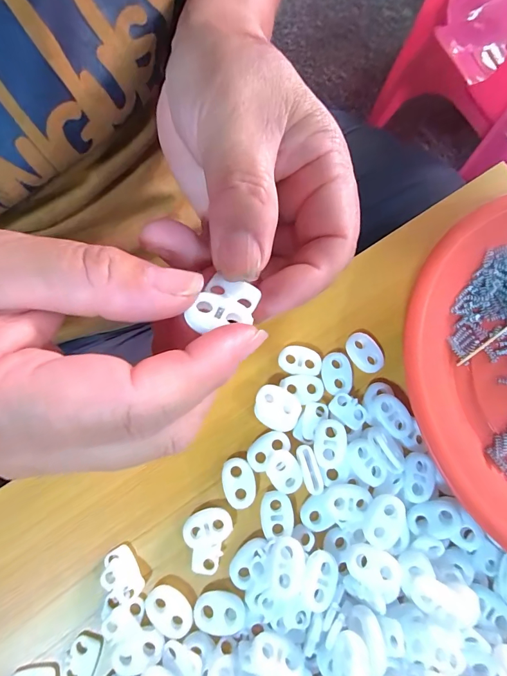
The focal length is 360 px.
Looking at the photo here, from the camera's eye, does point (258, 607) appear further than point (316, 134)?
Yes

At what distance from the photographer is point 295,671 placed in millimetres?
142

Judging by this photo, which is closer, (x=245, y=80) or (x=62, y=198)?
(x=245, y=80)

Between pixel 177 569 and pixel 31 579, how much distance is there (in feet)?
0.218

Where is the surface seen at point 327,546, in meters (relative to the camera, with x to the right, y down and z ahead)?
(0.033, 0.094, 0.164)

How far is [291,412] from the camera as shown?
17.2cm

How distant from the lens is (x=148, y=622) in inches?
6.17

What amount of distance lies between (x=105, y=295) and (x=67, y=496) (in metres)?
0.123

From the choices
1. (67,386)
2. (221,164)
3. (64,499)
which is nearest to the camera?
(67,386)

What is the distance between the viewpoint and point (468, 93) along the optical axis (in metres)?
0.533

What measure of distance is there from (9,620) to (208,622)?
89 millimetres

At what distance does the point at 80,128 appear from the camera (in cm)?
15.9

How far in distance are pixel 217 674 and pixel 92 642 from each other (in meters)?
0.057

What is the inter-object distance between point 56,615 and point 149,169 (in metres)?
0.226

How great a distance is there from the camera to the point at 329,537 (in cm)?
16.5

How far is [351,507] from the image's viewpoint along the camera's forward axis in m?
0.162

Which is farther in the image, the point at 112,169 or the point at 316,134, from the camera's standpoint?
the point at 112,169

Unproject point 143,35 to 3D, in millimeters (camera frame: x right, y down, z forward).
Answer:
(-50, -137, 164)

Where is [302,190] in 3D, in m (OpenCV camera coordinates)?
(0.018, -0.055, 0.134)

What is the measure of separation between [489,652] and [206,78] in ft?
0.790

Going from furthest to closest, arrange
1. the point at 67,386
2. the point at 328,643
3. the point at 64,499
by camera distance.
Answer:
the point at 64,499
the point at 328,643
the point at 67,386

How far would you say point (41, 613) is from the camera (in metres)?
0.161

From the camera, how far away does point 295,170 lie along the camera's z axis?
134 millimetres
